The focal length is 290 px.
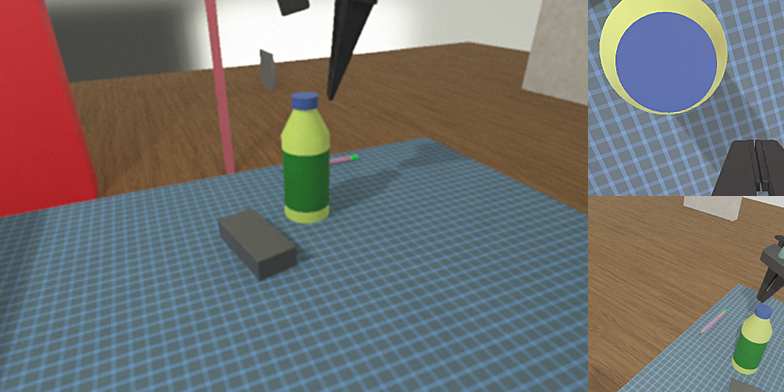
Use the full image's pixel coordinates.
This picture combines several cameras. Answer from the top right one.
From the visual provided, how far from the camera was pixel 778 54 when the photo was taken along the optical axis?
0.243 metres

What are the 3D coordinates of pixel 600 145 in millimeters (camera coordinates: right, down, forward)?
(-70, 40, 248)

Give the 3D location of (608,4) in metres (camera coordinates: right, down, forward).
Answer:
(-0.056, -0.069, 0.226)

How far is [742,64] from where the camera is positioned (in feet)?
0.795

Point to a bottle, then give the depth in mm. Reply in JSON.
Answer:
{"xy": [663, 50], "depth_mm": 87}

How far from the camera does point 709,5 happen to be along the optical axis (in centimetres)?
23.1

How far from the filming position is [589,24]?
0.748 ft

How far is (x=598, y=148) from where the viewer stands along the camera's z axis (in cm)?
24.9

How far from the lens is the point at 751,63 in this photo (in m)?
0.243

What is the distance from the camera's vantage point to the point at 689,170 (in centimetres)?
25.9

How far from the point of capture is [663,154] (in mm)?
254
